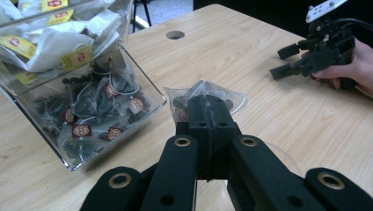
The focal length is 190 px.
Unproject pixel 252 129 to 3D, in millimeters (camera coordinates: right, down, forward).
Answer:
(106, 39, 309)

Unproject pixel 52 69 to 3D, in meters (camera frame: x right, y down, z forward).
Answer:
(-0.129, -0.035, 0.181)

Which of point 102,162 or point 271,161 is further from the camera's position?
point 102,162

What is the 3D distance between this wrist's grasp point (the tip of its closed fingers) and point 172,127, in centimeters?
19.8

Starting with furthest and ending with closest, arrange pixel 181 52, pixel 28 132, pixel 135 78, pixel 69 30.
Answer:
pixel 181 52, pixel 28 132, pixel 135 78, pixel 69 30

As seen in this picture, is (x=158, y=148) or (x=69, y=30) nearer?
(x=69, y=30)

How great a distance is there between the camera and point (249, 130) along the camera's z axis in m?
0.307

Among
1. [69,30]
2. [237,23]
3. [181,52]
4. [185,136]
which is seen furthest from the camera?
[237,23]

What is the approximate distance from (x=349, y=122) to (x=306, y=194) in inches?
14.24

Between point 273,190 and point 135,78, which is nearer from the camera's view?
point 273,190

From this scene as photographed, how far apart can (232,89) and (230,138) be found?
299 mm

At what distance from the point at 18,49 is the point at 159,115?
0.669 ft

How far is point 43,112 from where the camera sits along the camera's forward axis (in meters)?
0.213

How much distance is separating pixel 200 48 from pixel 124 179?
44.4 cm

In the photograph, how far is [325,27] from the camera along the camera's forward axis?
0.306 m

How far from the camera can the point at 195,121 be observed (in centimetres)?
8.8

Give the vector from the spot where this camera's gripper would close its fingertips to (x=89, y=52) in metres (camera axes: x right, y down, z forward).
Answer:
(-0.109, -0.062, 0.081)

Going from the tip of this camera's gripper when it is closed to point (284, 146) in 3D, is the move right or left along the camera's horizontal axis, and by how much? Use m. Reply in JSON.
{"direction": "right", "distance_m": 0.139}

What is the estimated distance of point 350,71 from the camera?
316 millimetres

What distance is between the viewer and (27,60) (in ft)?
0.519

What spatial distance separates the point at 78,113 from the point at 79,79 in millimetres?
51

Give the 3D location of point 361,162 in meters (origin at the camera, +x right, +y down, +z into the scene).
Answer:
(0.250, 0.081, 0.270)

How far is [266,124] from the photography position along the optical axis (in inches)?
12.40

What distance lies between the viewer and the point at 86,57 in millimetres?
198

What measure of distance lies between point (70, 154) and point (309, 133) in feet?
1.098

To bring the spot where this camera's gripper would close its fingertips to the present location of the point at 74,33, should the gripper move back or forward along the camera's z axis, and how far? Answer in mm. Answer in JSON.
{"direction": "forward", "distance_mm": 57}

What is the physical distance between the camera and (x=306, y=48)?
1.283ft
